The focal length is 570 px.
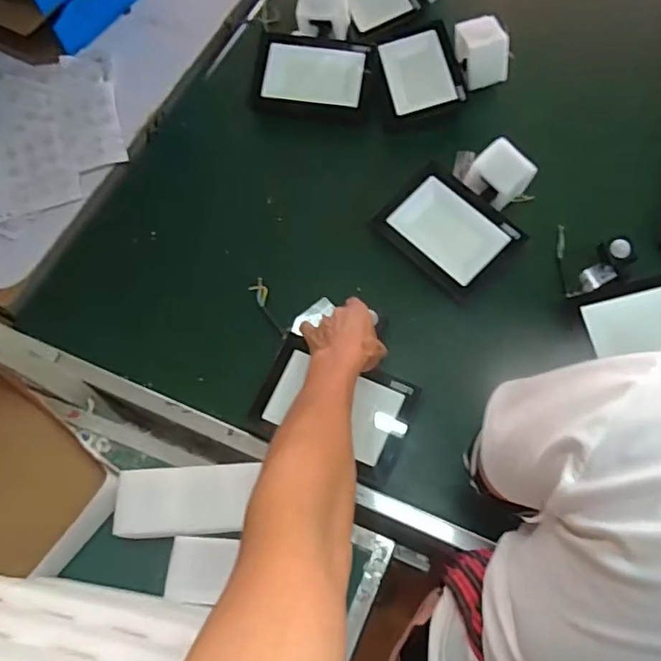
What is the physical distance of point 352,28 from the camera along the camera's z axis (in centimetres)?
99.3

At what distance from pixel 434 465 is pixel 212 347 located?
336 millimetres

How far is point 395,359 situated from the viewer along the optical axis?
0.730 metres

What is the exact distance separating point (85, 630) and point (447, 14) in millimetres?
991

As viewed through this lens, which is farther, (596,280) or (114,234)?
(114,234)

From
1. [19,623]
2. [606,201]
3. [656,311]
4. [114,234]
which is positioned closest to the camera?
[19,623]

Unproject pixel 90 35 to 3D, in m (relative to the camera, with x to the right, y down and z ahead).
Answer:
(-0.389, -0.491, 1.066)

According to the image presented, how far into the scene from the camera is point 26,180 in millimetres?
935

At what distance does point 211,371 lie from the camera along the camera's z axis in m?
0.773

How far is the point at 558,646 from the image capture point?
322 millimetres

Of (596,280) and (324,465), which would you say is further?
(596,280)

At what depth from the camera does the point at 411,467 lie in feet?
2.221

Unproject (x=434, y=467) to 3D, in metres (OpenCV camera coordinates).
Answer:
(0.133, 0.170, 0.674)

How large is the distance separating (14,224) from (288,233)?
39.3cm

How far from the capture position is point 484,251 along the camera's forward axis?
762mm

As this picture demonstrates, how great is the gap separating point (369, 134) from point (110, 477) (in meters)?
0.607

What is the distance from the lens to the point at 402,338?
0.742 metres

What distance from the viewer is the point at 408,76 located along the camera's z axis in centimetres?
91.8

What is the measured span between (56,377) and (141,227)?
0.817 feet

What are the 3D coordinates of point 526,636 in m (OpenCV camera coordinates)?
(0.133, 0.205, 0.351)

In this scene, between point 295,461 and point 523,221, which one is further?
point 523,221

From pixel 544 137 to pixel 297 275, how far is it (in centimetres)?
42.7

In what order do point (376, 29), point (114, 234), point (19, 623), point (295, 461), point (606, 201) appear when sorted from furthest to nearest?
point (376, 29) > point (114, 234) > point (606, 201) > point (19, 623) > point (295, 461)
